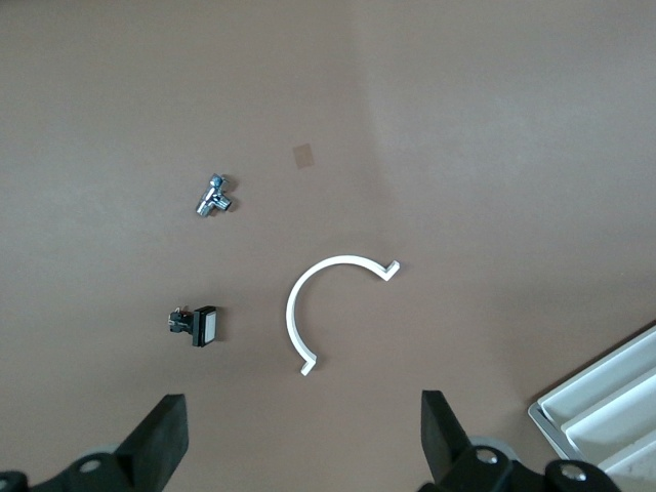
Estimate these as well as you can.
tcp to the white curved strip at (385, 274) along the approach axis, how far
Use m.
0.358 metres
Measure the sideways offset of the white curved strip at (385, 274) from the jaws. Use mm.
right 81 millimetres
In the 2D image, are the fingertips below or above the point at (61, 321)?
below
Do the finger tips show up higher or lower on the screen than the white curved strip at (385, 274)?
lower
